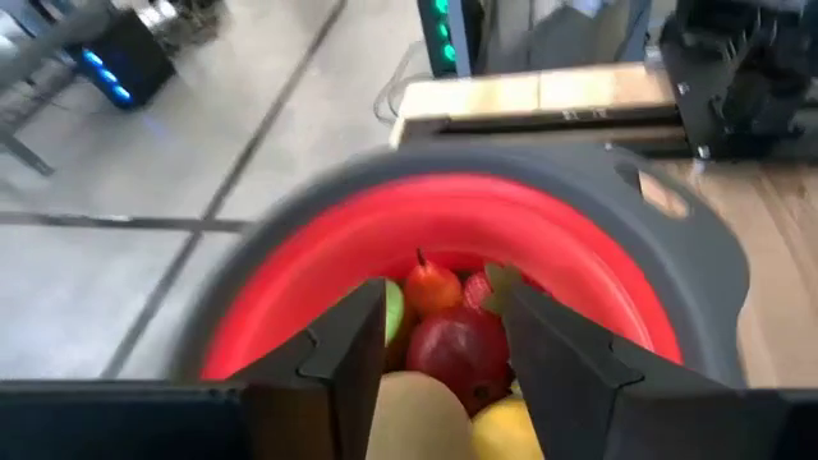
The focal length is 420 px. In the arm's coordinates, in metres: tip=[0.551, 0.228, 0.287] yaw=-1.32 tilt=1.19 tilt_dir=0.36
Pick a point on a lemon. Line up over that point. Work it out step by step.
Lemon: pixel (504, 432)
Where the gripper would land: (487, 413)
Gap right in the picture ≈ 0.005 m
Gap up in the picture ≈ -0.009 m
Picture right, in the arm's axes = (cos(yaw), sin(yaw)) = (cos(-1.32), sin(-1.32)) = (0.248, -0.969)
Picture up, in the arm's axes = (-sin(yaw), cos(yaw)) = (0.969, 0.248)
Move = gap right × picture right + gap up × picture up = 0.005 × (0.248, -0.969) + (-0.009) × (0.969, 0.248) = (-0.007, -0.007) m
New position = tip + move = (0.551, 0.228) + (-0.007, -0.007) = (0.544, 0.221) m
Distance to move = √((-0.007)² + (-0.007)²) = 0.010 m
Lined up before moving (within 0.02 m)? 0.010 < 0.02, so yes
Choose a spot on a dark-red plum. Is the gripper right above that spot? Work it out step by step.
Dark-red plum: pixel (455, 352)
Where the gripper would land: (487, 413)
Gap right in the picture ≈ -0.009 m
Gap up in the picture ≈ 0.022 m
Picture right, in the arm's axes = (cos(yaw), sin(yaw)) = (cos(-1.32), sin(-1.32)) = (0.248, -0.969)
Picture up, in the arm's axes = (-sin(yaw), cos(yaw)) = (0.969, 0.248)
Move = gap right × picture right + gap up × picture up = -0.009 × (0.248, -0.969) + 0.022 × (0.969, 0.248) = (0.019, 0.014) m
New position = tip + move = (0.551, 0.228) + (0.019, 0.014) = (0.570, 0.242) m
Distance to move = √(0.019² + 0.014²) = 0.024 m
Lined up (within 0.02 m)? 0.024 ≥ 0.02, so no
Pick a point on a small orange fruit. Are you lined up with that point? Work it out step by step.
Small orange fruit: pixel (432, 288)
Where the gripper would land: (487, 413)
Gap right in the picture ≈ -0.016 m
Gap up in the picture ≈ 0.057 m
Picture right, in the arm's axes = (cos(yaw), sin(yaw)) = (cos(-1.32), sin(-1.32)) = (0.248, -0.969)
Picture up, in the arm's axes = (-sin(yaw), cos(yaw)) = (0.969, 0.248)
Move = gap right × picture right + gap up × picture up = -0.016 × (0.248, -0.969) + 0.057 × (0.969, 0.248) = (0.051, 0.030) m
New position = tip + move = (0.551, 0.228) + (0.051, 0.030) = (0.602, 0.258) m
Distance to move = √(0.051² + 0.030²) = 0.059 m
Lined up (within 0.02 m)? 0.059 ≥ 0.02, so no
